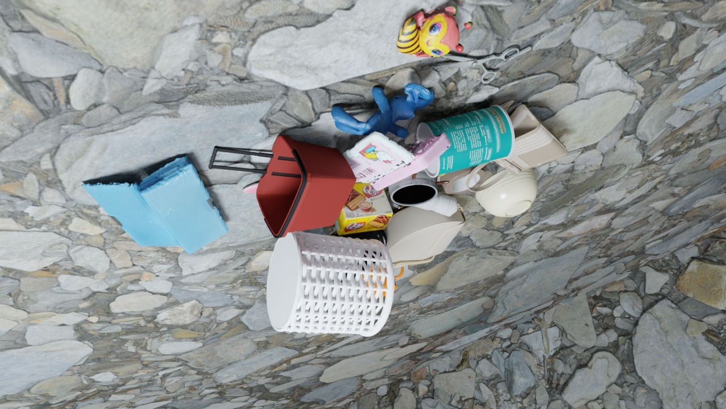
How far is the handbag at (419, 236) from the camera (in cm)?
123.4
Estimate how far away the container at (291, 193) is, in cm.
83.9
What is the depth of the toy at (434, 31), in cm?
72.1
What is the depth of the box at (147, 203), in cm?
87.4
